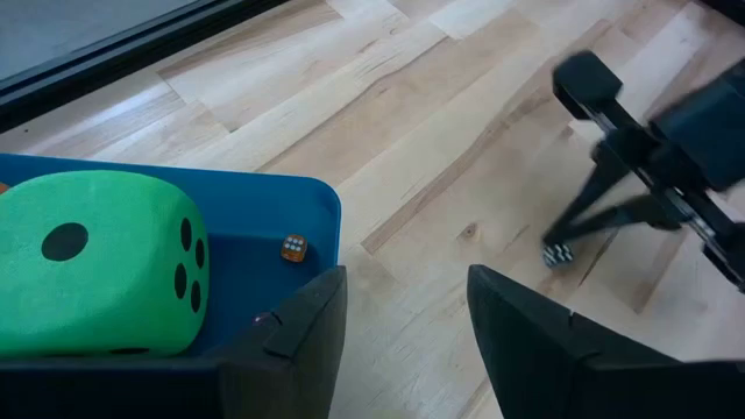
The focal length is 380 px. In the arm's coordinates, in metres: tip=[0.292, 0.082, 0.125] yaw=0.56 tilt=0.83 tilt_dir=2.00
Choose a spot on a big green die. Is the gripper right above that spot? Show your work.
Big green die: at (105, 251)
Going straight down, the gripper lands at: (361, 344)
Offset right in the image ≈ -0.117 m
Offset up in the image ≈ 0.024 m
Image right, in the arm's axes = (cos(yaw), sin(yaw)) = (cos(0.56), sin(0.56)) = (0.847, 0.531)
Image up, in the arm's axes = (-sin(yaw), cos(yaw)) = (-0.531, 0.847)
Move = offset right * image right + offset up * image up = -0.117 * (0.847, 0.531) + 0.024 * (-0.531, 0.847) = (-0.112, -0.042) m
New position = tip + move = (0.292, 0.082) + (-0.112, -0.042) = (0.180, 0.040) m
Distance to move = sqrt((-0.112)^2 + (-0.042)^2) = 0.120 m
Lined up (within 0.02 m)? 0.120 >= 0.02, so no
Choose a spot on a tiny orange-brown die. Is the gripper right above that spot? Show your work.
Tiny orange-brown die: at (296, 243)
Going straight down, the gripper lands at: (361, 344)
Offset right in the image ≈ -0.044 m
Offset up in the image ≈ 0.060 m
Image right, in the arm's axes = (cos(yaw), sin(yaw)) = (cos(0.56), sin(0.56)) = (0.847, 0.531)
Image up, in the arm's axes = (-sin(yaw), cos(yaw)) = (-0.531, 0.847)
Move = offset right * image right + offset up * image up = -0.044 * (0.847, 0.531) + 0.060 * (-0.531, 0.847) = (-0.069, 0.027) m
New position = tip + move = (0.292, 0.082) + (-0.069, 0.027) = (0.223, 0.109) m
Distance to move = sqrt((-0.069)^2 + 0.027^2) = 0.074 m
Lined up (within 0.02 m)? 0.074 >= 0.02, so no
